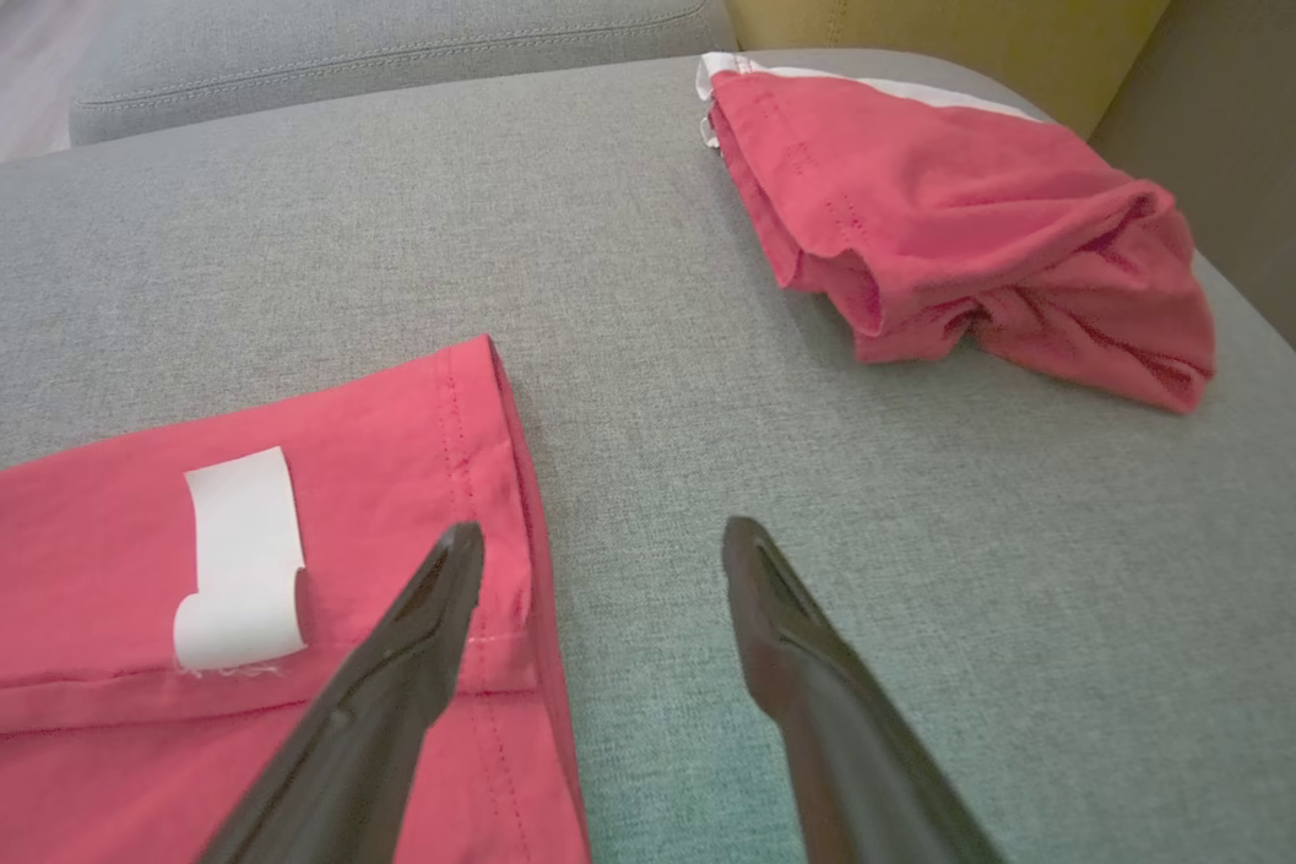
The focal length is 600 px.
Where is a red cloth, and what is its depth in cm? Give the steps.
Location: (938, 212)
Opposite edges: (745, 203), (1190, 274)
Apparent size = √((1190 - 745)² + (274 - 203)²) = 451 px
Real size ≈ 13.2 cm
Distance from the camera = focal length · real size / apparent size = 600 · 13.2 / 451 = 17.6 cm
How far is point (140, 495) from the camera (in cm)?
15.6
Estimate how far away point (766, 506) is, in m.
0.171
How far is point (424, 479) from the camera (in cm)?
15.4
